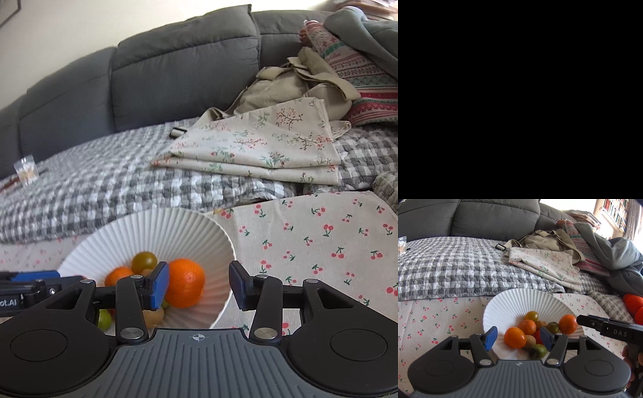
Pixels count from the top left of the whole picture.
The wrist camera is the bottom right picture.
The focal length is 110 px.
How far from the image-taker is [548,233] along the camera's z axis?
634 mm

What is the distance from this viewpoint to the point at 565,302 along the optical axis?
0.345 metres

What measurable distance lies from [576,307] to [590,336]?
0.116 metres

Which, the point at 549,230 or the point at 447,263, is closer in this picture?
the point at 447,263

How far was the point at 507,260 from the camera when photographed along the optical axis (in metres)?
0.369

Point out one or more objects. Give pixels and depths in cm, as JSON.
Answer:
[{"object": "white ribbed bowl", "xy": [514, 303], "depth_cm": 25.8}, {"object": "grey checked quilt", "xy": [459, 268], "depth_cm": 26.6}, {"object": "orange tomato", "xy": [515, 337], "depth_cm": 17.3}]

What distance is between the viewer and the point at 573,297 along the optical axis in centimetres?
36.7

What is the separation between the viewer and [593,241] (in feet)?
1.525

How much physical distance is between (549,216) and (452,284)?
0.897 m

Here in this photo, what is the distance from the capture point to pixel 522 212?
60.5 cm

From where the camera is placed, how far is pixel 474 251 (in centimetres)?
36.2

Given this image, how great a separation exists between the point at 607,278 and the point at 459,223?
966mm

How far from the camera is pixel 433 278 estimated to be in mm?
226

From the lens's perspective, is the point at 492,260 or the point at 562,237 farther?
the point at 562,237

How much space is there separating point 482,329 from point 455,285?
133mm

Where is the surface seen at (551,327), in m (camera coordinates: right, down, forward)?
(0.065, 0.050, 0.217)

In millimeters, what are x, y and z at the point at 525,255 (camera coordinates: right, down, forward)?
(25, -187, 434)
